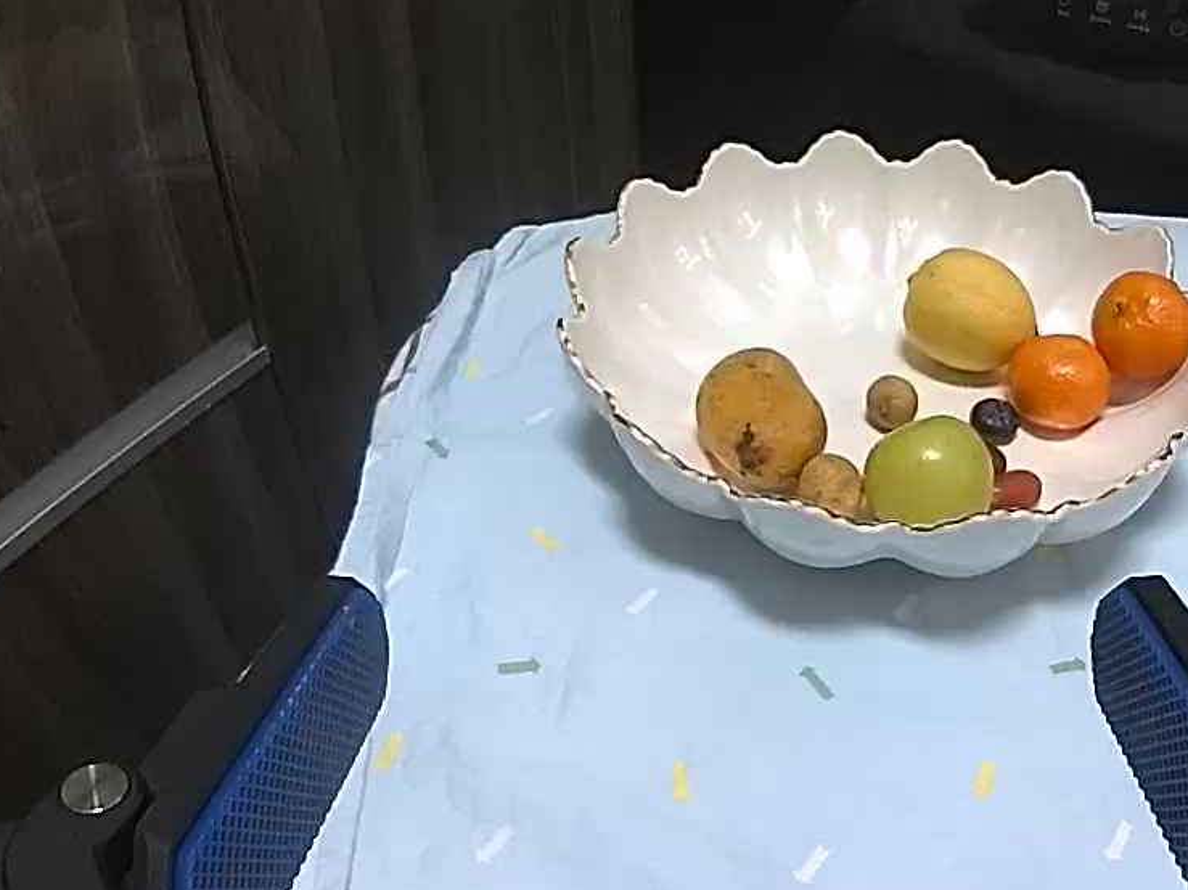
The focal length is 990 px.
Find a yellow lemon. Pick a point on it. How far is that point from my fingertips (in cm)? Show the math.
Where the fingertips would meet: pixel (737, 575), depth ≈ 13.1 cm
Yellow lemon: pixel (968, 310), depth ≈ 41.9 cm
Forward = object depth - fingertip depth = 41.9 - 13.1 = 28.8 cm
Right of the fingertips ≈ 9.9 cm
Down from the fingertips ≈ -3.8 cm
Straight-line distance = sqrt(forward^2 + right^2 + down^2) = sqrt(28.8^2 + 9.9^2 + (-3.8)^2) = 30.7 cm
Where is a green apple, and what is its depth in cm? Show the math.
Location: (928, 471)
Edges: (865, 471), (994, 471)
Size in the image = 994 - 865 = 129 px
Physical size ≈ 4.7 cm
Distance = focal length * physical size / size in the image = 990 * 4.7 / 129 = 36.1 cm
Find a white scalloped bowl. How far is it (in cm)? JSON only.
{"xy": [751, 254], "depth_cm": 48.8}
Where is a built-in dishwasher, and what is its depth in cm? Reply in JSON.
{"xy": [1007, 28], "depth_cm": 66.7}
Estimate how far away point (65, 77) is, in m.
0.414
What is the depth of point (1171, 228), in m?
0.581
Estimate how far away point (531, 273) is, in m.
0.524
